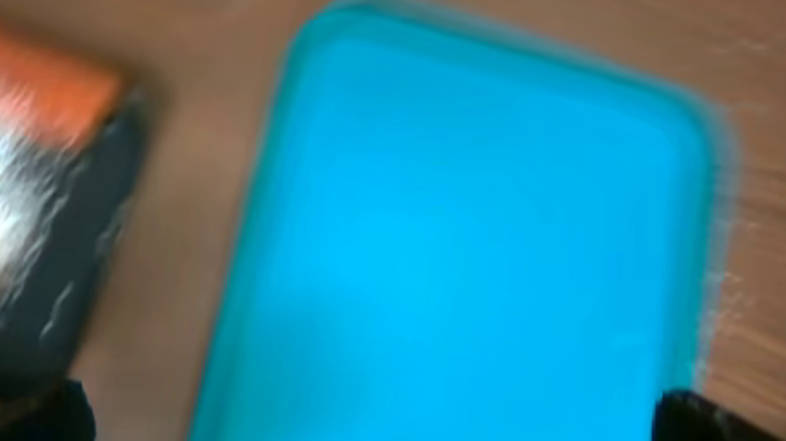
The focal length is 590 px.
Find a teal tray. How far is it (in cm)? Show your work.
Location: (454, 343)
Opposite edges: (238, 252), (698, 347)
Span in pixels = √((698 - 238)² + (347 - 252)²) = 470 px
True span ≈ 31.4 cm
Depth = focal length × true span / span in pixels = 590 × 31.4 / 470 = 39.4 cm
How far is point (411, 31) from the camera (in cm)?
39.0
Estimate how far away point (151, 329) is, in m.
0.338
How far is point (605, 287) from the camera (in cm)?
39.5
